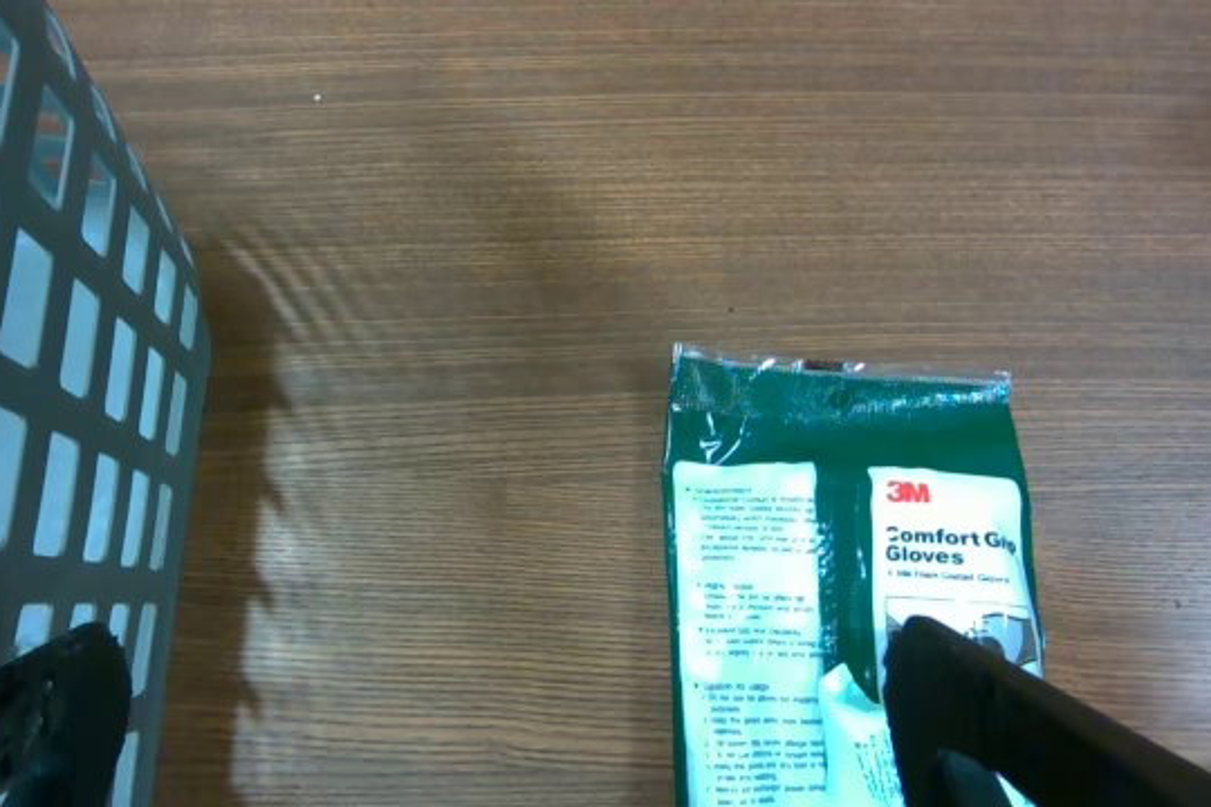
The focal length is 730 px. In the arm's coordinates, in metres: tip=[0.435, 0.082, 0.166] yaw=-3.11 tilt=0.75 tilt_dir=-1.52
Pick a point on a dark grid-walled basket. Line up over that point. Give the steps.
Dark grid-walled basket: at (1, 328)
Where the gripper would land: (513, 637)
Offset right in the picture ≈ -0.101 m
Offset up in the picture ≈ 0.060 m
Picture right, in the arm's axes = (cos(yaw), sin(yaw)) = (cos(-3.11), sin(-3.11)) = (-1.000, -0.032)
Picture up, in the arm's axes = (-sin(yaw), cos(yaw)) = (0.032, -1.000)
Move = offset right × picture right + offset up × picture up = -0.101 × (-1.000, -0.032) + 0.060 × (0.032, -1.000) = (0.103, -0.057) m
Target = tip + move = (0.435, 0.082) + (0.103, -0.057) = (0.538, 0.025) m
Distance to move = √(0.103² + (-0.057)²) = 0.118 m
Lined up before the move (within 0.02 m)? 0.118 ≥ 0.02, so no
